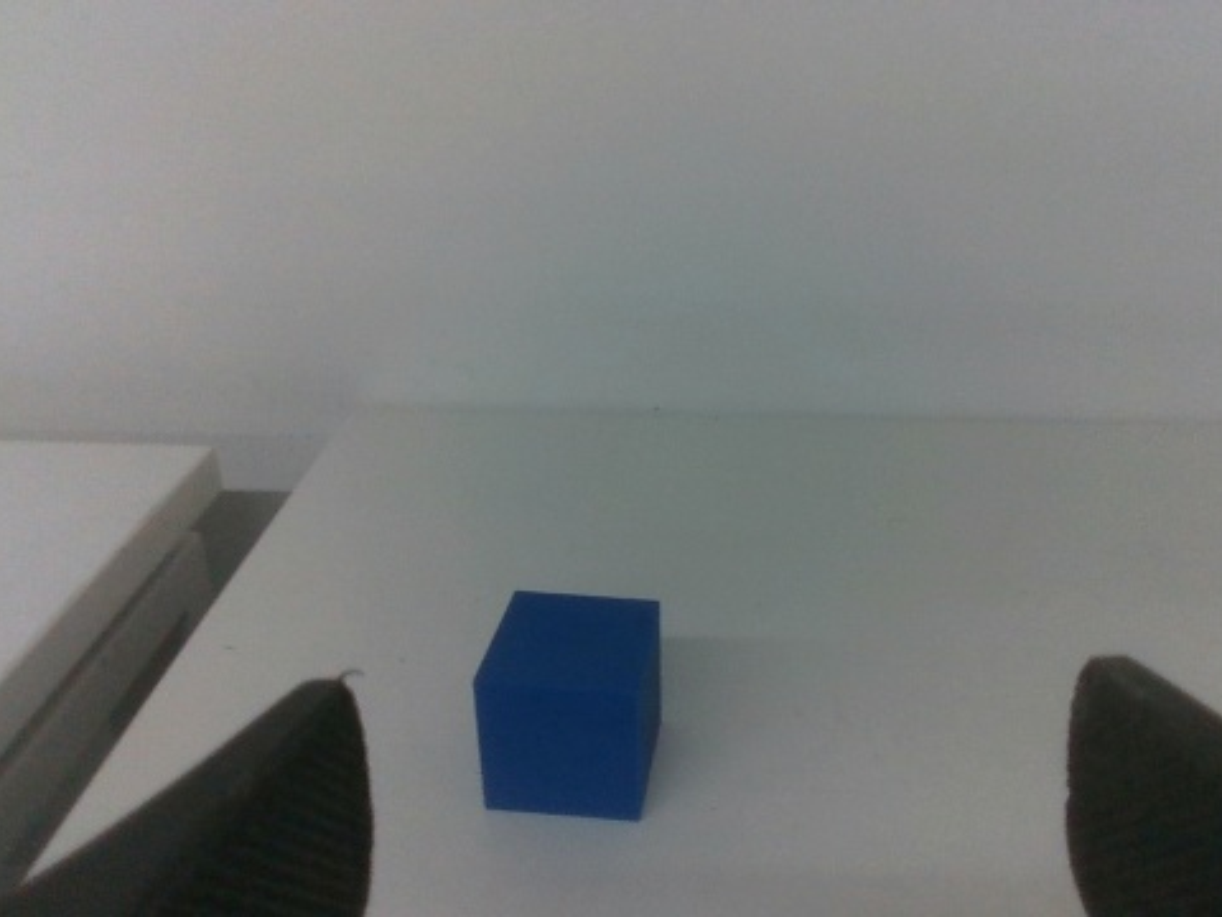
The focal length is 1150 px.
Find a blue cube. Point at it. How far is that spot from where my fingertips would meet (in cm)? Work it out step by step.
Where the fingertips would meet: at (728, 741), depth ≈ 11.9 cm
Blue cube: at (566, 701), depth ≈ 34.3 cm
Ahead = object depth - fingertip depth = 34.3 - 11.9 = 22.4 cm
Right of the fingertips ≈ -4.1 cm
Down from the fingertips ≈ 4.2 cm
Total distance = √(ahead² + right² + down²) = √(22.4² + (-4.1)² + 4.2²) = 23.2 cm
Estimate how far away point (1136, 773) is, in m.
0.100
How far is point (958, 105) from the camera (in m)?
0.568
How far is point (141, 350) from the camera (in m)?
0.646
